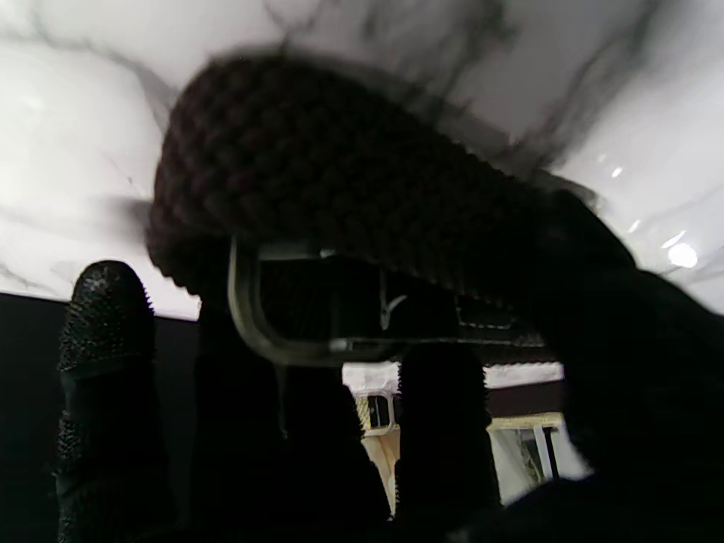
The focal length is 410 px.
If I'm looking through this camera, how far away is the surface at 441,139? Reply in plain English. Measured from the camera, the surface at 441,139 is 0.085 meters away.
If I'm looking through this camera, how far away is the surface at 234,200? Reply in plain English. Measured from the camera, the surface at 234,200 is 0.068 meters away.
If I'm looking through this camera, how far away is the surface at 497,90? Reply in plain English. Measured from the camera, the surface at 497,90 is 0.084 meters away.
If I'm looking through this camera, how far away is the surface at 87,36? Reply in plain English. Measured from the camera, the surface at 87,36 is 0.064 meters away.
